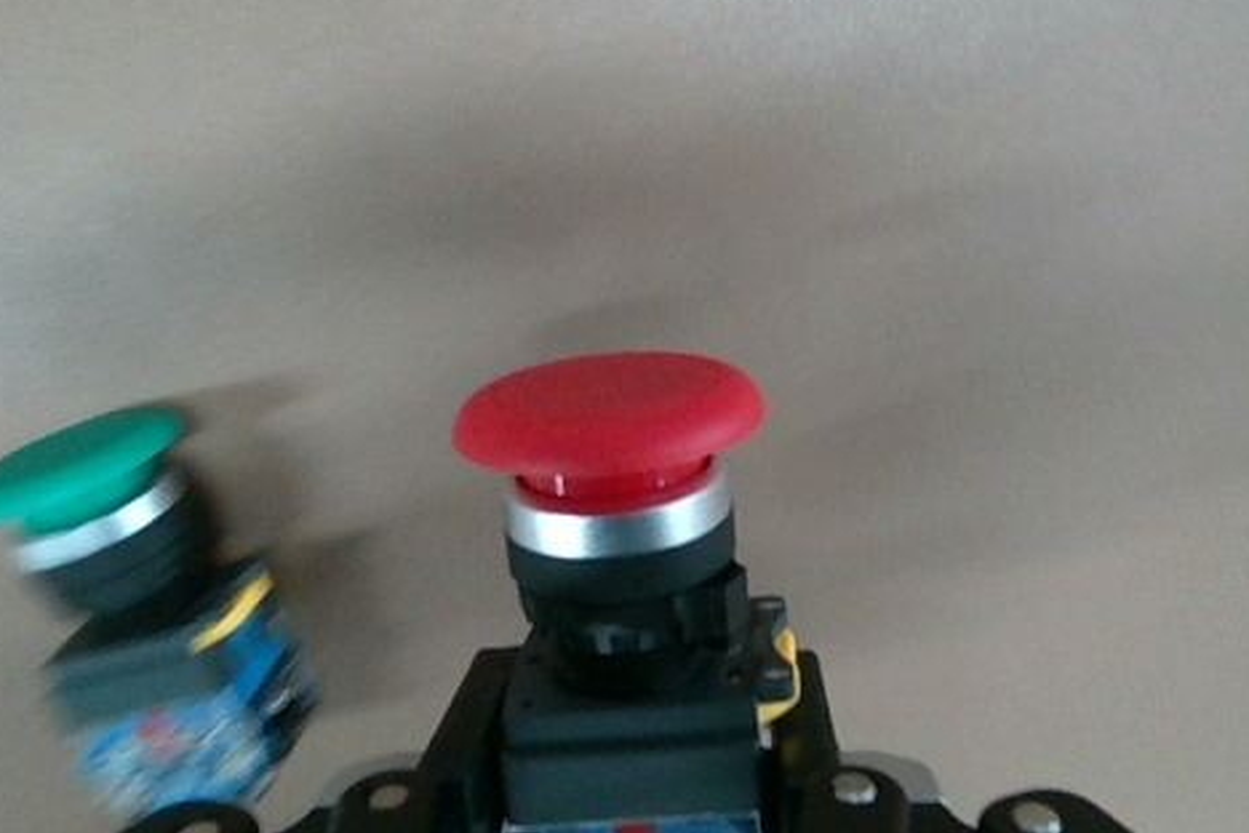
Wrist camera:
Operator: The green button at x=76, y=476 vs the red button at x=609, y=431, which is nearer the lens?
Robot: red button
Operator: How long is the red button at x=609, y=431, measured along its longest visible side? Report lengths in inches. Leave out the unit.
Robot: 1.5
